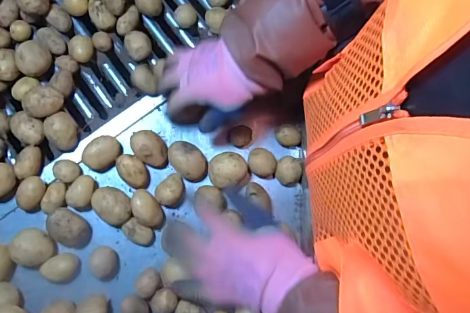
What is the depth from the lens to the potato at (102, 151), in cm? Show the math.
Opposite edges: (82, 152), (121, 152)
Actual size across the view: about 5.5 cm
Size in the image = 121 - 82 = 39 px
Focal length: about 380 px
Depth = focal length * actual size / size in the image = 380 * 5.5 / 39 = 53.6 cm
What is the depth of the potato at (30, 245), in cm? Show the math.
Opposite edges: (13, 261), (48, 235)
Actual size across the view: about 5.6 cm
Size in the image = sqrt((48 - 13)^2 + (261 - 235)^2) = 44 px
Depth = focal length * actual size / size in the image = 380 * 5.6 / 44 = 48.4 cm
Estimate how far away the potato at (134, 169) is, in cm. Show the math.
Opposite edges: (117, 158), (148, 185)
Actual size across the view: about 5.6 cm
Size in the image = sqrt((148 - 117)^2 + (185 - 158)^2) = 41 px
Depth = focal length * actual size / size in the image = 380 * 5.6 / 41 = 51.9 cm
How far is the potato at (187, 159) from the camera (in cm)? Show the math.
Opposite edges: (187, 142), (187, 180)
Actual size across the view: about 5.4 cm
Size in the image = 180 - 142 = 38 px
Depth = focal length * actual size / size in the image = 380 * 5.4 / 38 = 54.0 cm
